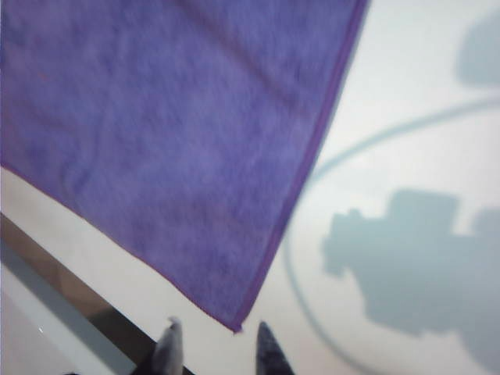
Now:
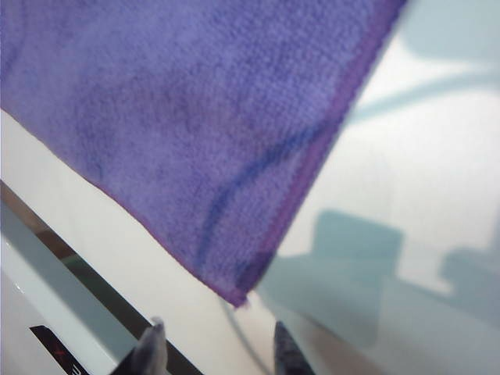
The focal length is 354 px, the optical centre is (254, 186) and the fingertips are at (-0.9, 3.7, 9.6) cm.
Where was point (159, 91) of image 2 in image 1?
[190, 202]
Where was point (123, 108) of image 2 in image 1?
[165, 211]
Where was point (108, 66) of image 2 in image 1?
[158, 187]
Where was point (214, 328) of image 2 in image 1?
[219, 349]
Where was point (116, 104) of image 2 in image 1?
[160, 209]
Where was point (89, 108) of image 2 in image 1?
[142, 211]
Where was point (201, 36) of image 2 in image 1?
[215, 180]
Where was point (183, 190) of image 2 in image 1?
[200, 258]
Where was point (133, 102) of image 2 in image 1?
[171, 208]
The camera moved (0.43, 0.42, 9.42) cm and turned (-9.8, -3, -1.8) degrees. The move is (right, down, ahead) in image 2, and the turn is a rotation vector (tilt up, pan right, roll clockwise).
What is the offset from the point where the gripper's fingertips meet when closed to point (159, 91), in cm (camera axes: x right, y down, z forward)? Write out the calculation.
Match in image 1: (190, 202)
Lens distortion: small
Corrected for the turn = (190, 202) rotated by (9.8, 3, 1.8) degrees = (209, 140)
Disparity in x = 209 - 159 = 50 px
Pixels from centre = 209 - 254 = -45 px
Depth = (focal length · move right - pixels from centre · move ahead) / disparity = (354 · 0.43 - (-45) · 9.42) / 50 = (152.22 - (-423.9)) / 50 = 576.12 / 50 = 11.5 cm
Right of the camera = (x - centre x) · depth / focal length = (159 - 254) · 11.5 / 354 = -3.1 cm
Down from the camera = (y - centre y) · depth / focal length = (91 - 186) · 11.5 / 354 = -3.1 cm
From the fingertips = (right, down, depth) - fingertips = (-3.1, -3.1, 11.5) - (-0.9, 3.7, 9.6) = (-2.2, -6.8, 1.9) cm
Between the fingers? no
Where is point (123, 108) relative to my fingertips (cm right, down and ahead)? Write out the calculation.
Match in image 1: (165, 211)
Lens distortion: small
Corrected for the turn = (165, 211) rotated by (9.8, 3, 1.8) degrees = (184, 148)
Disparity in x = 184 - 123 = 61 px
Pixels from centre = 184 - 254 = -70 px
Depth = (focal length · move right - pixels from centre · move ahead) / disparity = (354 · 0.43 - (-70) · 9.42) / 61 = (152.22 - (-659.4)) / 61 = 811.62 / 61 = 13.3 cm
Right of the camera = (x - centre x) · depth / focal length = (123 - 254) · 13.3 / 354 = -4.9 cm
Down from the camera = (y - centre y) · depth / focal length = (108 - 186) · 13.3 / 354 = -2.9 cm
From the fingertips = (right, down, depth) - fingertips = (-4.9, -2.9, 13.3) - (-0.9, 3.7, 9.6) = (-4.0, -6.6, 3.7) cm
Between the fingers? no
